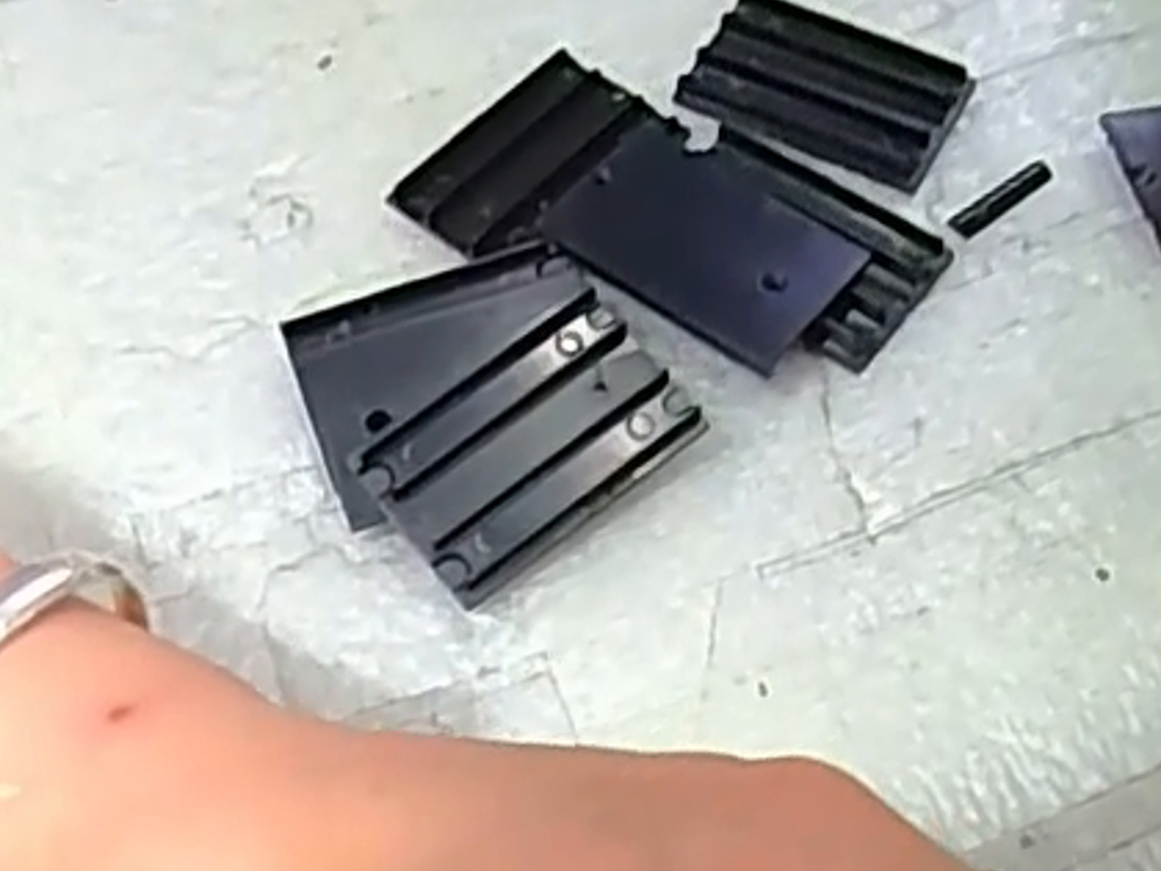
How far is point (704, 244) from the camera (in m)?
0.31
